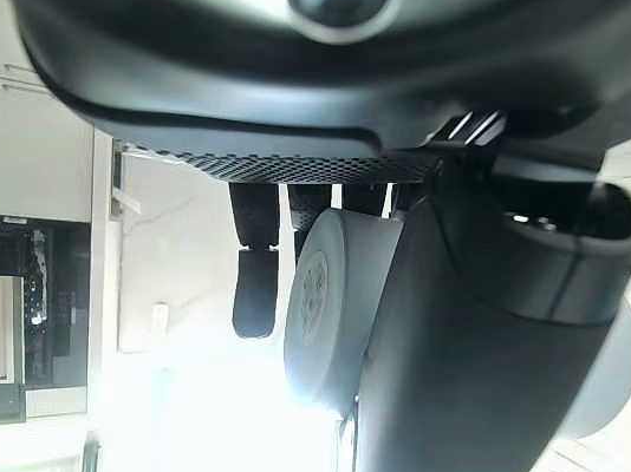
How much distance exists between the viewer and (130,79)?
0.05 m

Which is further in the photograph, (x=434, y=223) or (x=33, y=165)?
(x=33, y=165)

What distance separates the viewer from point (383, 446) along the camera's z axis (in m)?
0.07

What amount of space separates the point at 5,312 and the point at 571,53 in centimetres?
124.6

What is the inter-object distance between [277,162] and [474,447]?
0.226 feet

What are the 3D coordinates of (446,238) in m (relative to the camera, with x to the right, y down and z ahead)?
(0.022, 0.001, 0.059)

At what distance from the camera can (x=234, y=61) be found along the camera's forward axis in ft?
0.17

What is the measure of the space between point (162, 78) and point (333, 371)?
0.07 m

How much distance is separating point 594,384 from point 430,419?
2.28 inches

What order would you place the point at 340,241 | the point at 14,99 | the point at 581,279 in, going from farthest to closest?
the point at 14,99 → the point at 340,241 → the point at 581,279

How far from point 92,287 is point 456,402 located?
1403 mm

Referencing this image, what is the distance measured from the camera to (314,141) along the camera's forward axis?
0.213ft

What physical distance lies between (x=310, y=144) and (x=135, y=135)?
30mm

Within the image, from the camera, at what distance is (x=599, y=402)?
0.298ft

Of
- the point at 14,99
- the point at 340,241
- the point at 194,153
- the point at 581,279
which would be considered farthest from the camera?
the point at 14,99

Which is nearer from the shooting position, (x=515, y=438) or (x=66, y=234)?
(x=515, y=438)

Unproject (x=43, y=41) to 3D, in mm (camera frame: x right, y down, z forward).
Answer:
(-36, -26, 51)

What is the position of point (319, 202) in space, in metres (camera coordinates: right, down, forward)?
(0.002, -0.013, 0.137)

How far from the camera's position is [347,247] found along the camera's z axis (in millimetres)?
96

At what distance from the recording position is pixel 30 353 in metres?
1.21

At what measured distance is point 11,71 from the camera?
112.8 cm

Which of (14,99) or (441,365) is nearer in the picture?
(441,365)

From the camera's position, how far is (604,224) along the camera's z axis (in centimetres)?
5.3
